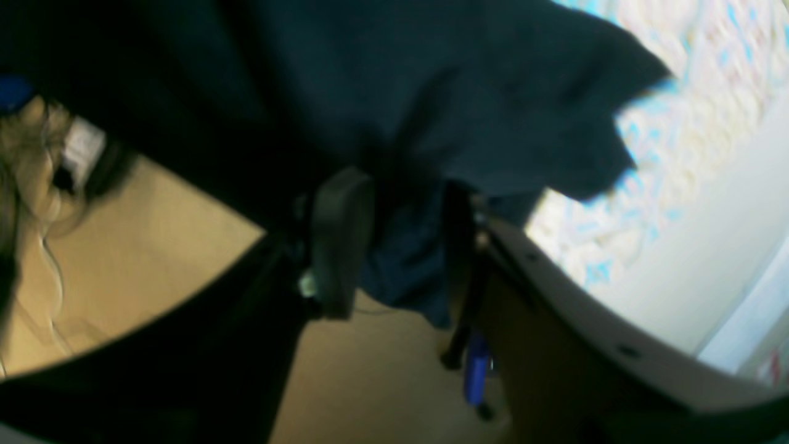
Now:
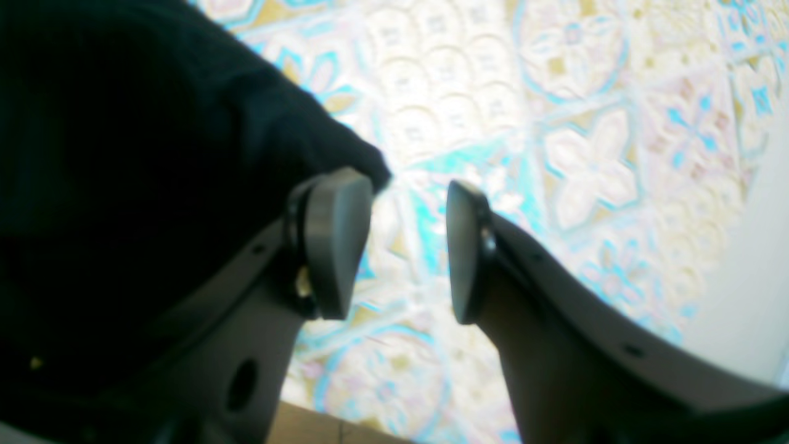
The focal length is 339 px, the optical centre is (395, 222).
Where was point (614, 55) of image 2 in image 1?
out of view
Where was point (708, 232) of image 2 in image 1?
[720, 135]
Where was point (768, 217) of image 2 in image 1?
[773, 137]
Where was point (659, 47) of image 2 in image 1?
out of view
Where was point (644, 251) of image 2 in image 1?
[659, 136]
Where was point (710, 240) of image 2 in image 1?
[718, 143]
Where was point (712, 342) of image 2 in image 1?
[679, 244]
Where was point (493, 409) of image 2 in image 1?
hidden
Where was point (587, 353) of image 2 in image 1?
on the gripper
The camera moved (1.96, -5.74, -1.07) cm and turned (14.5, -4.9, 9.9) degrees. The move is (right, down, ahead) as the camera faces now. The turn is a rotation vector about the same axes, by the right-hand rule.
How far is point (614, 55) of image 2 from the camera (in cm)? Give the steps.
In image 1: out of view, so can't triangulate
Depth by eye ≈ 22.7 cm
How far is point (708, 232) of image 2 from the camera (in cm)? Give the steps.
In image 1: (720, 135)
Lens distortion: small
With the camera's turn undone = (720, 135) rotated by (-14.5, 4.9, -9.9) degrees = (746, 160)
Disparity in y = 160 - 232 = -72 px
Pixels from centre = 160 - 222 = -62 px
Depth = (focal length · move down - pixels from centre · move ahead) / disparity = (339 · (-5.74) - (-62) · (-1.07)) / (-72) = (-1945.86 - 66.34) / (-72) = -2012.2 / (-72) = 27.9 cm
